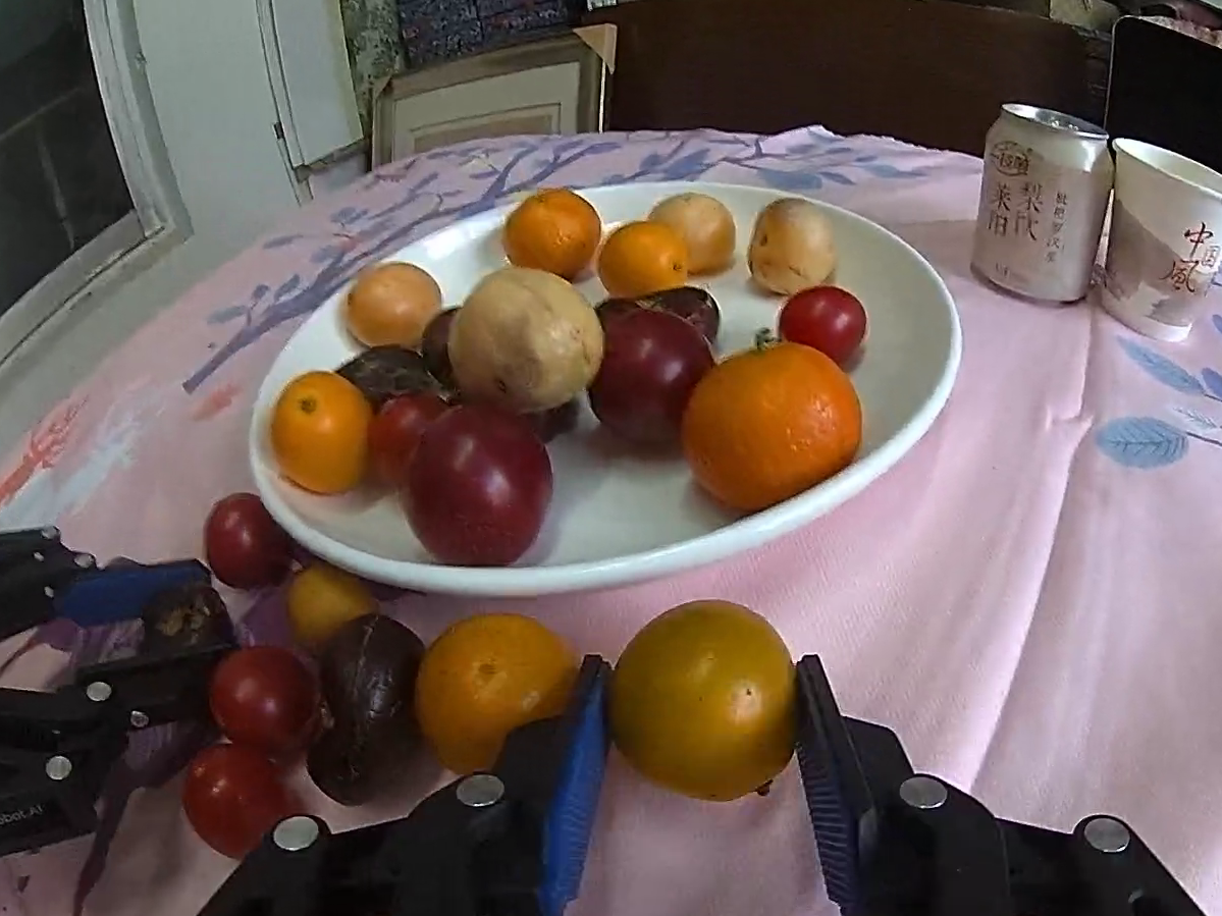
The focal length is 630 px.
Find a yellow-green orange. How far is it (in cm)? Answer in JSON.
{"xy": [701, 696], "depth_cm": 10.2}
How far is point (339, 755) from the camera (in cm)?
10.6
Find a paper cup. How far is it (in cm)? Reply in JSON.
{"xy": [1169, 239], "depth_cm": 20.0}
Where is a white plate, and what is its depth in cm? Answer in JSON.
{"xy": [913, 391], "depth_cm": 17.0}
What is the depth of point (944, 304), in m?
0.194
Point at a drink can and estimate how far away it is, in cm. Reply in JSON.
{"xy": [1037, 202], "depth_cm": 22.8}
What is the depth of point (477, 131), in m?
1.076
